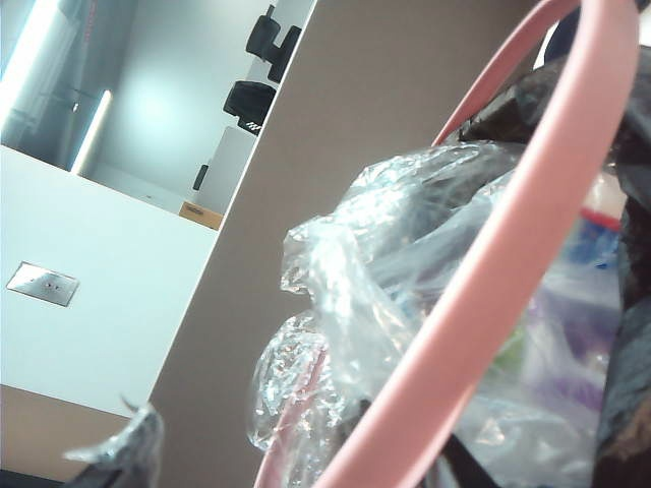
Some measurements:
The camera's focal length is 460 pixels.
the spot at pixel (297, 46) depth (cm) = 56.2
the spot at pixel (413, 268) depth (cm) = 17.6
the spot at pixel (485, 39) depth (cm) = 63.9
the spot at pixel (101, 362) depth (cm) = 166.7
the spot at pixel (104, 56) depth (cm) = 502.2
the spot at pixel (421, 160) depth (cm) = 22.6
